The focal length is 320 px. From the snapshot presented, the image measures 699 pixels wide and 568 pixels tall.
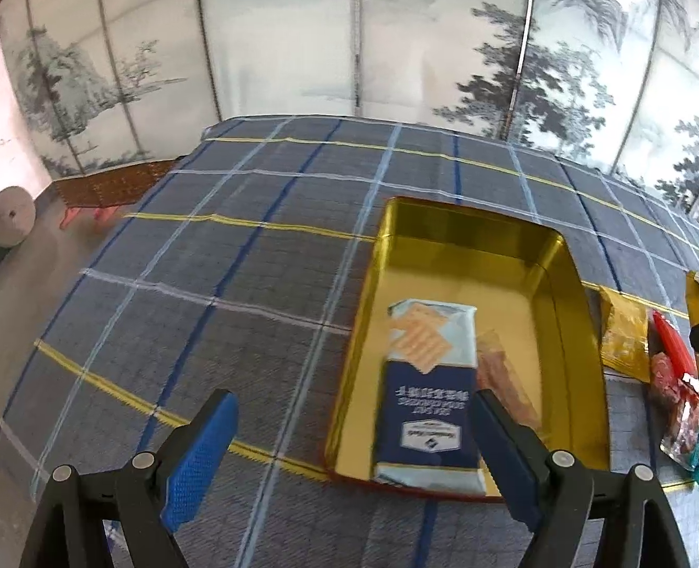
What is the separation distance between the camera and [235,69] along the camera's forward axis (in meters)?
0.865

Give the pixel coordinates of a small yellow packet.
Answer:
[623, 337]

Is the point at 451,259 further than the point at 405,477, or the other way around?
the point at 451,259

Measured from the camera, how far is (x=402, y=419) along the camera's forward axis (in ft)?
0.495

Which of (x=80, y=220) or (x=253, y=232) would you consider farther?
(x=80, y=220)

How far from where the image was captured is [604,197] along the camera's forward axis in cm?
41.3

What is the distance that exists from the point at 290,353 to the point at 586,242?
0.373 meters

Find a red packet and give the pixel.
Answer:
(675,342)

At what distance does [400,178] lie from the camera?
0.399 meters

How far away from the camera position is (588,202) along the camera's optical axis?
393mm

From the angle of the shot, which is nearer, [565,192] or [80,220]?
[565,192]

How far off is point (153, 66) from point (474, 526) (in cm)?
144.4

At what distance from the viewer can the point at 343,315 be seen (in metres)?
0.259

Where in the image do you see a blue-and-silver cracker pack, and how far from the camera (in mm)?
(428, 389), 161 mm

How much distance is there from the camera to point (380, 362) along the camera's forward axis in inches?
9.02

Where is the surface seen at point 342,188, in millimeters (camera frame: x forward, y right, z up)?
(382, -9, 116)

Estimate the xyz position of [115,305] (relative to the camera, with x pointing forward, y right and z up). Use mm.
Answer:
(267, -239, -17)

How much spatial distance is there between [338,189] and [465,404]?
11.71 inches

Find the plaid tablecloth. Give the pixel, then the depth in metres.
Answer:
(229, 284), 0.281 metres

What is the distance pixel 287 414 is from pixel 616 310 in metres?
0.311

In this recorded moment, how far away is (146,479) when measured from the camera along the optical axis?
0.057 m
